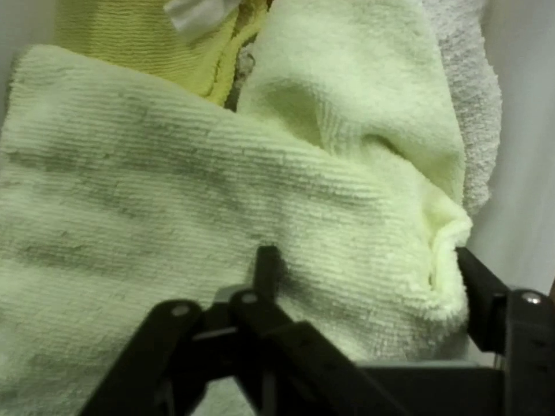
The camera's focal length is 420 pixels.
Seen from the camera, which is farther off, the spot at pixel [484, 37] or the spot at pixel [368, 396]?
The spot at pixel [484, 37]

How far is the spot at pixel [218, 32] from me, looking through this camera? Round it.
18 cm

The spot at pixel [39, 259] and the spot at pixel [58, 40]: which of them is farther from the lens?
The spot at pixel [58, 40]

